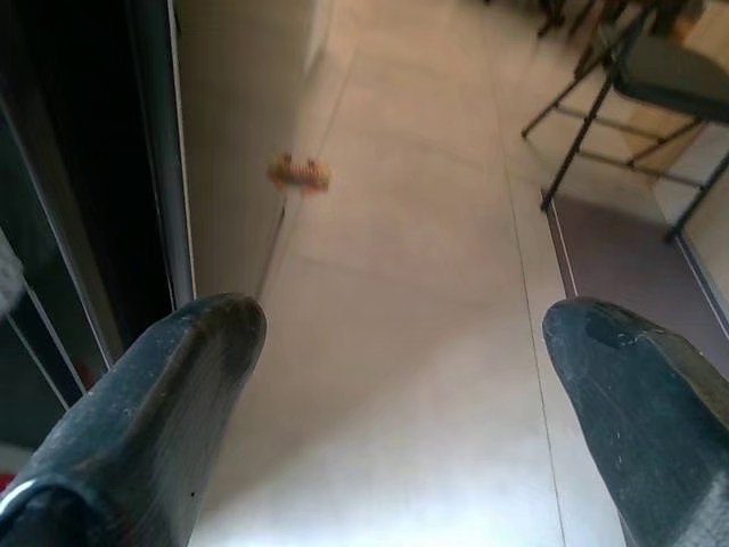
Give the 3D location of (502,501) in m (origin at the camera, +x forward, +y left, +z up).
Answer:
(0.802, -0.243, -0.409)

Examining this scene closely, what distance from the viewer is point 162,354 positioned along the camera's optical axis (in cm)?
6.8

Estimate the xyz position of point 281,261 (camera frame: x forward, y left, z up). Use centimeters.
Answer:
(104.1, 18.3, 1.3)

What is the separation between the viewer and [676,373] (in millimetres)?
67

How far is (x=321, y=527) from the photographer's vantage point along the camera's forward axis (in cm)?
72.4

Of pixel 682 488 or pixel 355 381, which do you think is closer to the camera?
pixel 682 488

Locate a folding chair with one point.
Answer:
[637, 91]

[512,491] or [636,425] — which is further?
[512,491]

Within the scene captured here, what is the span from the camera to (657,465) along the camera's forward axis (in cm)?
6.7

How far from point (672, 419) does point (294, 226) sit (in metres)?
1.100

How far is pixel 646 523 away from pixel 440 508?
79.8 cm

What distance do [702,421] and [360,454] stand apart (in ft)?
2.650

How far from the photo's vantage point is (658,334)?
0.074 meters

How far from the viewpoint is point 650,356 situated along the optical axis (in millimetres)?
71

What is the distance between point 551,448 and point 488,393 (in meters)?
0.152

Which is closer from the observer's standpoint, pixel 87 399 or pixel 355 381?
pixel 87 399

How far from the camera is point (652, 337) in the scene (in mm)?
73

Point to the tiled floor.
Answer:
(410, 228)

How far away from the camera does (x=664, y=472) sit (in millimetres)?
66
